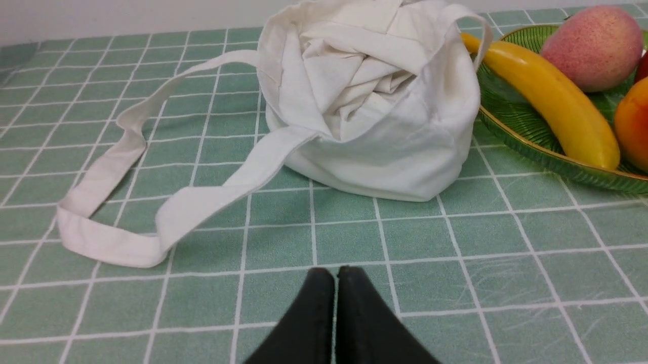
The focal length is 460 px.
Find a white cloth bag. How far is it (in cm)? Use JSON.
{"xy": [374, 101], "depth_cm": 43.4}
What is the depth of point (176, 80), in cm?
43.0
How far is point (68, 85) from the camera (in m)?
0.491
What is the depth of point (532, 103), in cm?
40.3
